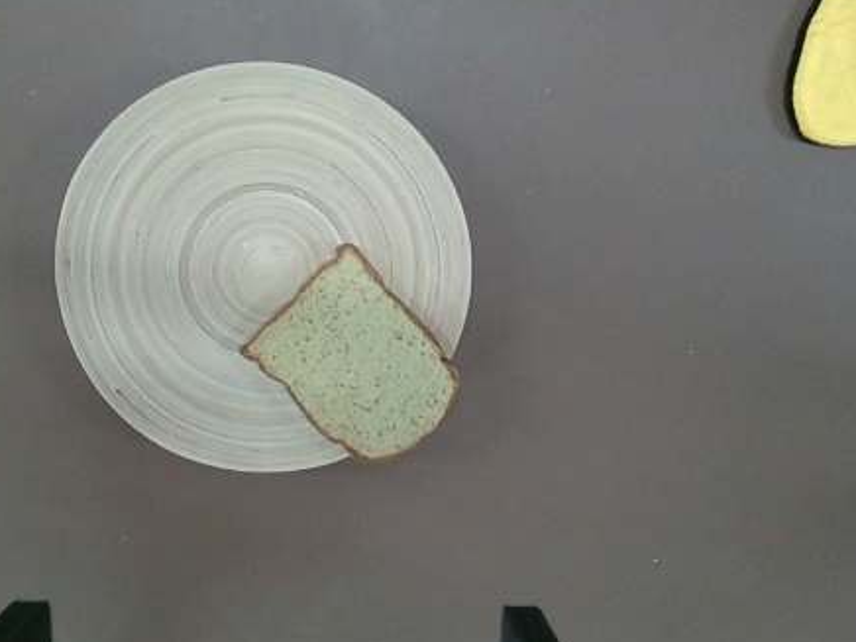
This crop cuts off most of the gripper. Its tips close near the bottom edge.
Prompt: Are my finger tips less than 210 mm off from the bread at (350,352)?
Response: No

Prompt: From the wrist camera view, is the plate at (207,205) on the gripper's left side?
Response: Yes

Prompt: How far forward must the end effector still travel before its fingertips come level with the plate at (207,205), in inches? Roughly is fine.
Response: Roughly 16 in

